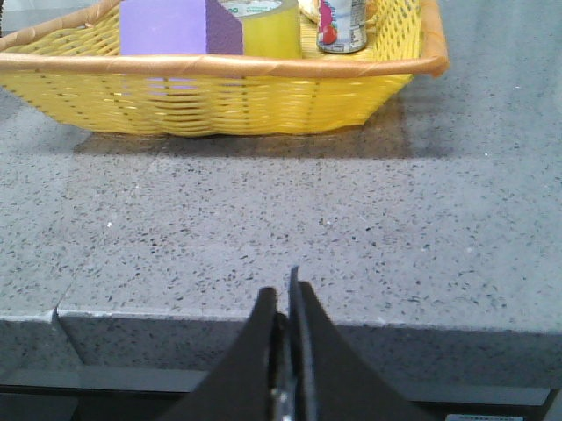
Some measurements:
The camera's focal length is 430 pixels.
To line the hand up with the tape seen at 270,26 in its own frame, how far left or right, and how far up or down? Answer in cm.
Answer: left by 1.1; up by 7.9
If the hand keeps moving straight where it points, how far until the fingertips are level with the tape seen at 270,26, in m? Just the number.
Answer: 0.272
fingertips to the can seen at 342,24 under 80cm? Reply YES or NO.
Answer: YES
